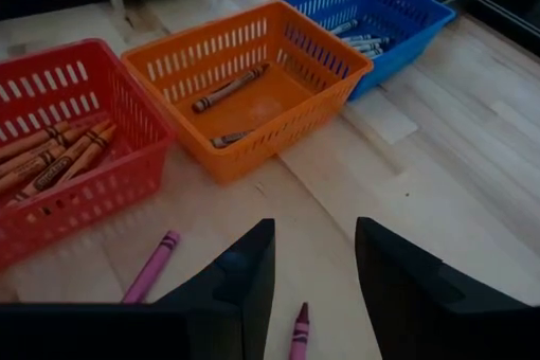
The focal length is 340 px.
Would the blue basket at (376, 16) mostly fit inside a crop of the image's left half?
No

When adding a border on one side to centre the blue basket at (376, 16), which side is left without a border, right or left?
Left

